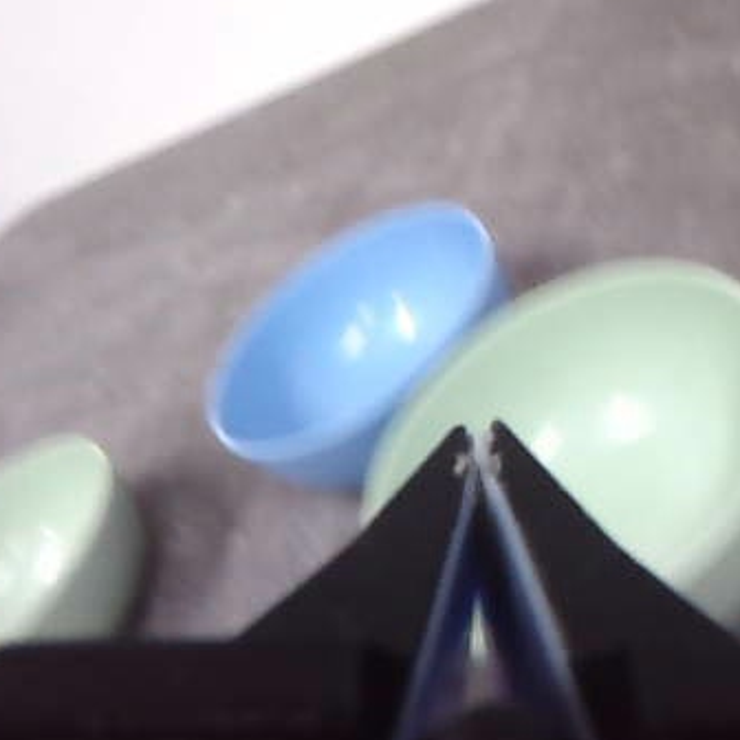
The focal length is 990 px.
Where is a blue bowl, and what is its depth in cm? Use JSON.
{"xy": [327, 355], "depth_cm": 46.2}
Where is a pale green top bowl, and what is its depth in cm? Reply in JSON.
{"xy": [641, 373], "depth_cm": 34.3}
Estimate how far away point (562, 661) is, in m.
0.077
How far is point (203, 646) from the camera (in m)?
0.058
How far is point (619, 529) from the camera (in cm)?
32.7
